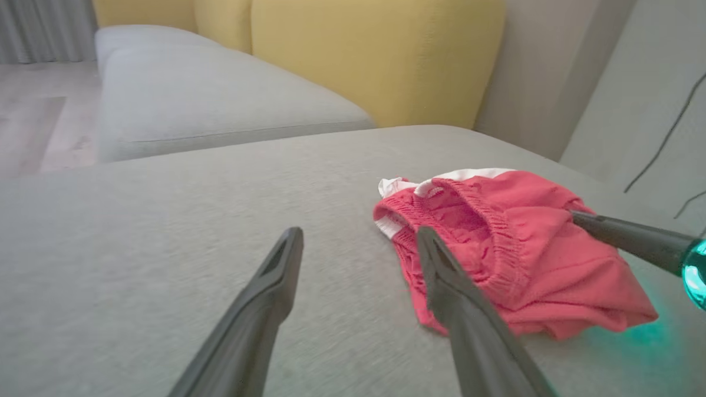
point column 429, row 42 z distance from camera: 649 millimeters.
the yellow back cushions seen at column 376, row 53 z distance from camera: 748 millimeters.
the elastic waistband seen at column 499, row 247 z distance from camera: 166 millimeters.
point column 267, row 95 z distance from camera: 650 millimeters.
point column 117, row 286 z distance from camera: 159 millimeters.
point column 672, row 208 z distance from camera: 731 millimeters.
